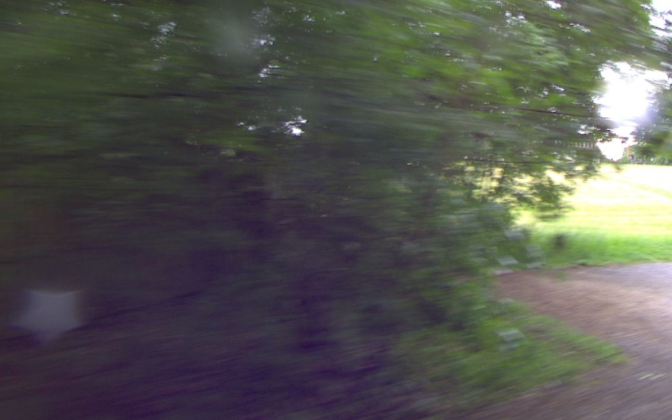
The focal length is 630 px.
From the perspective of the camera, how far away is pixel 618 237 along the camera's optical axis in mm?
17685

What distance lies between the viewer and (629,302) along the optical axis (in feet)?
31.0

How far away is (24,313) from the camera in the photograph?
7524 mm

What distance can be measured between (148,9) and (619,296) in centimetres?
906

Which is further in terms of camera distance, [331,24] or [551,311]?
[551,311]

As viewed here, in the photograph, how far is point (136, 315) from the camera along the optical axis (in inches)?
316

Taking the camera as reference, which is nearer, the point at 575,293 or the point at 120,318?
the point at 120,318

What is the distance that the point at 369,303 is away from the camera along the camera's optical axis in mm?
8478

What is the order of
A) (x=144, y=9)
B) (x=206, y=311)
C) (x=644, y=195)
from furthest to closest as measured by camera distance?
(x=644, y=195) → (x=206, y=311) → (x=144, y=9)

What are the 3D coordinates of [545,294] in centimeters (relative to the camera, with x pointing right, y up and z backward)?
(336, -130, -990)

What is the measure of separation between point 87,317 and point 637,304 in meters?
7.77

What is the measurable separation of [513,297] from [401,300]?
2401 millimetres

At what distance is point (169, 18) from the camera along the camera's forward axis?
2786 mm

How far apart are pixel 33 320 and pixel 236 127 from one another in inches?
132

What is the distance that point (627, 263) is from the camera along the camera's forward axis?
47.5 feet

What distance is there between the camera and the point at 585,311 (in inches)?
349

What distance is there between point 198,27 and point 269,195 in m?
4.68

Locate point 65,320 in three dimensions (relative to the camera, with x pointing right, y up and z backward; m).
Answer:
(-3.26, -1.29, -7.99)

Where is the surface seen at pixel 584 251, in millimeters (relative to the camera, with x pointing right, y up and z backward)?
(6178, -974, -15278)

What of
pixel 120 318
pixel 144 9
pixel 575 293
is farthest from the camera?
pixel 575 293

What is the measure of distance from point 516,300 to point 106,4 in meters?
7.55

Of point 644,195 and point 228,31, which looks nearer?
point 228,31

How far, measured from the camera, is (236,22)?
302 centimetres
